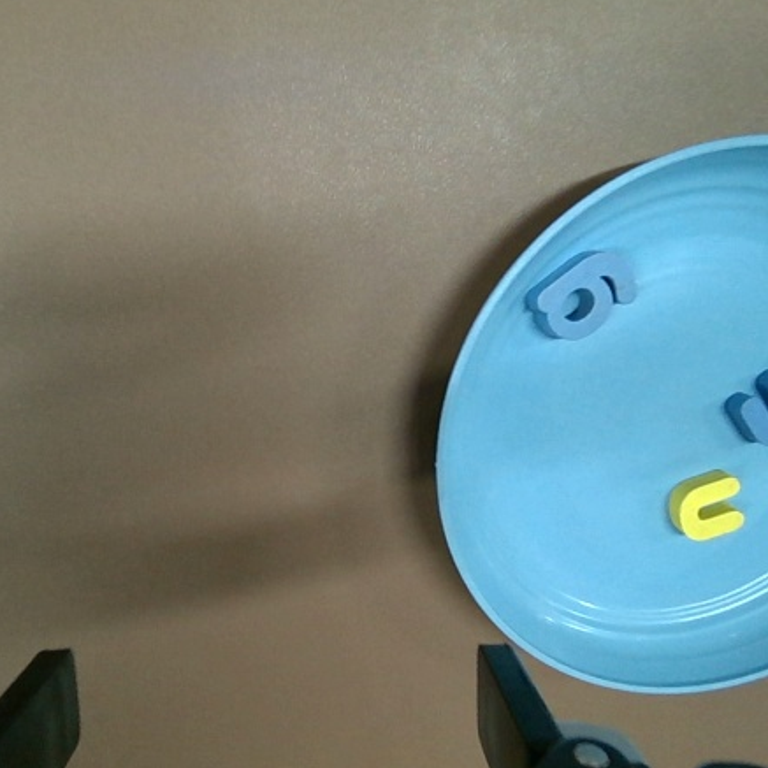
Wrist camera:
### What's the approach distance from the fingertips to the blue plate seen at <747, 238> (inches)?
3.0 inches in the pointing direction.

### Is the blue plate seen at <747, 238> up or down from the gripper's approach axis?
Move the gripper up.

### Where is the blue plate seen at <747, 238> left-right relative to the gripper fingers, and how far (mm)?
Around 156 millimeters right.

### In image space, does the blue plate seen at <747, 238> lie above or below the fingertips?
In the photo, the blue plate seen at <747, 238> is above the fingertips.

